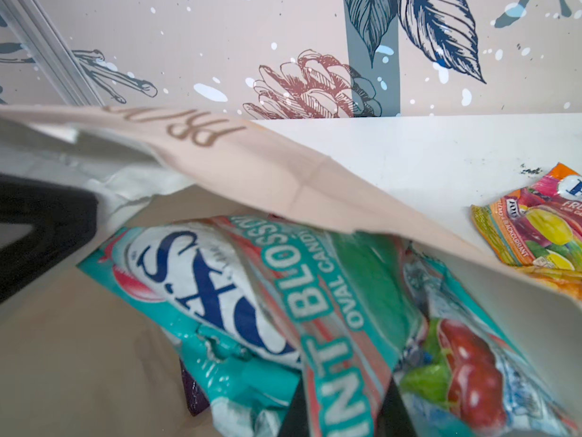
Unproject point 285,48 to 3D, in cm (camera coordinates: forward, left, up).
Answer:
(53.9, 0.6, 27.5)

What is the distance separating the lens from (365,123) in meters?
0.544

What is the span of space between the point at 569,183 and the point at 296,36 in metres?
0.448

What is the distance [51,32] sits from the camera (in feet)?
2.103

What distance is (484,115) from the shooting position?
50.0 cm

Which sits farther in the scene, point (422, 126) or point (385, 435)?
point (422, 126)

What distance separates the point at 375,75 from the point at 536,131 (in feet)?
0.895

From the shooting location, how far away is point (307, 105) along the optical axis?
59.6 centimetres

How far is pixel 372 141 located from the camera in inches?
19.85

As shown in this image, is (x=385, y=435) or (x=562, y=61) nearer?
(x=385, y=435)

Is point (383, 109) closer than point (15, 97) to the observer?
Yes

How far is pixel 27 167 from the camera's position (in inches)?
3.74

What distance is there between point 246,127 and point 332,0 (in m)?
0.482

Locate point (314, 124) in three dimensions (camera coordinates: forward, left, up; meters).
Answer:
(0.576, -0.045, 0.162)

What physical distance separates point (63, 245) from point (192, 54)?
581mm

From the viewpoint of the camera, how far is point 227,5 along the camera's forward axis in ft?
1.708

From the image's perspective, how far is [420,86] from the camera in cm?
50.7
